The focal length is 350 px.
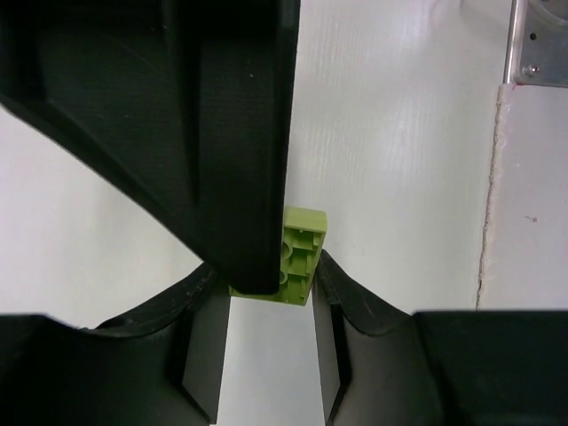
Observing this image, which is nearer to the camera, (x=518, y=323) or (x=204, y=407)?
(x=518, y=323)

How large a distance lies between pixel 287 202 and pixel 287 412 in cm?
20.2

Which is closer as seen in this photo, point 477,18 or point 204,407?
point 204,407

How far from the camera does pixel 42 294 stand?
315mm

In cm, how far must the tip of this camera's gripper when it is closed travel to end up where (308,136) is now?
18.9

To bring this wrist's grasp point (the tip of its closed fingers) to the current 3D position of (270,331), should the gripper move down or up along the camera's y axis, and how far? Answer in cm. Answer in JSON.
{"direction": "down", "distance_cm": 9.2}

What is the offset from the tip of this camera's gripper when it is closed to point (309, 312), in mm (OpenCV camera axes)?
(27, 75, 177)

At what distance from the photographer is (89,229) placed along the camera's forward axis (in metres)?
0.313

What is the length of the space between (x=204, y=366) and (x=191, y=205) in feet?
0.150

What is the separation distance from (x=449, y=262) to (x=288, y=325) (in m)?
0.163

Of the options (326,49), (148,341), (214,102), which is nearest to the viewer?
(148,341)

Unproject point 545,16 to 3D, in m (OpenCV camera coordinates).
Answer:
(0.226, -0.172, 0.302)

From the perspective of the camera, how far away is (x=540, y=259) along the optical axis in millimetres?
324

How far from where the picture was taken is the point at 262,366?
1.077 feet

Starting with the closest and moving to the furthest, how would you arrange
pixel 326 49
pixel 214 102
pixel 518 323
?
1. pixel 518 323
2. pixel 214 102
3. pixel 326 49

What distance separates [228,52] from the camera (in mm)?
75

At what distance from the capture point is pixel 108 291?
0.318 meters

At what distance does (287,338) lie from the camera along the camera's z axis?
12.88 inches

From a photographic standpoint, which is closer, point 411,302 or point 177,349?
point 177,349

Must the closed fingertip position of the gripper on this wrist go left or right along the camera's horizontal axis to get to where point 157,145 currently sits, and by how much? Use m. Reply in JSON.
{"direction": "left", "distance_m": 0.024}

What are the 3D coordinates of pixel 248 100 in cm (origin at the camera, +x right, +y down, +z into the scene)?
(-0.9, -2.6, 8.1)

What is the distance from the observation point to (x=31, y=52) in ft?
0.224

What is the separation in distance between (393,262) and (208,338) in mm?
255

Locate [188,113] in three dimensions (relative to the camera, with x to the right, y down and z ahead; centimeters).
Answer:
(-2.3, -2.3, 7.9)

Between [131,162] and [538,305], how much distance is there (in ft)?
1.255

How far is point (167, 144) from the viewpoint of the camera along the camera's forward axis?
8.2 cm

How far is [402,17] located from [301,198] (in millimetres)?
186
